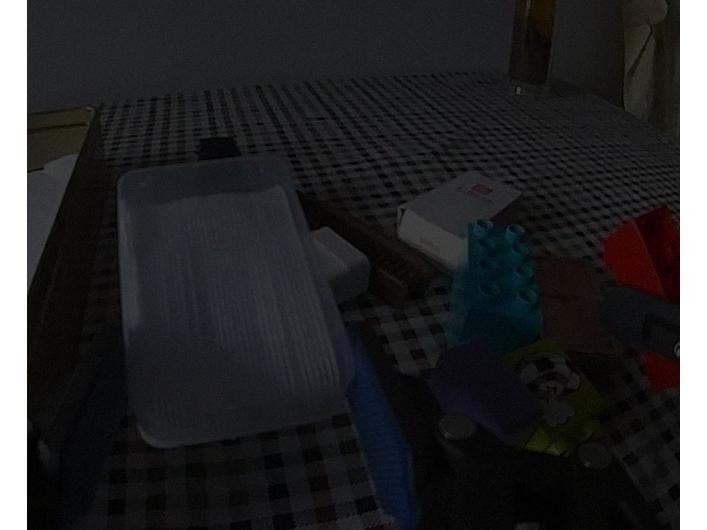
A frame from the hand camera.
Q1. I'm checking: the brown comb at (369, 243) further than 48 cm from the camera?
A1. no

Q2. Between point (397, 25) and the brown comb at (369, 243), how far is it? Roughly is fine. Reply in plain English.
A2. About 38 cm.

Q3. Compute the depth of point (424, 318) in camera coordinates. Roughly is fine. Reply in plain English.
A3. Maybe 22 cm.

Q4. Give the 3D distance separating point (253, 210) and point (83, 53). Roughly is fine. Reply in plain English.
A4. I get 41 cm.

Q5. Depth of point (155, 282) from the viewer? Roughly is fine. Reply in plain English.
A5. Its depth is about 11 cm.

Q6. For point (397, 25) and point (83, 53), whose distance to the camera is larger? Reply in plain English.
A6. Point (397, 25), I'd say.

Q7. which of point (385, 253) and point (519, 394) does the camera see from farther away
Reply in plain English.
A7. Point (385, 253) lies farther out.

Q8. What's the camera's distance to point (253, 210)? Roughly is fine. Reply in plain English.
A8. Approximately 13 cm.

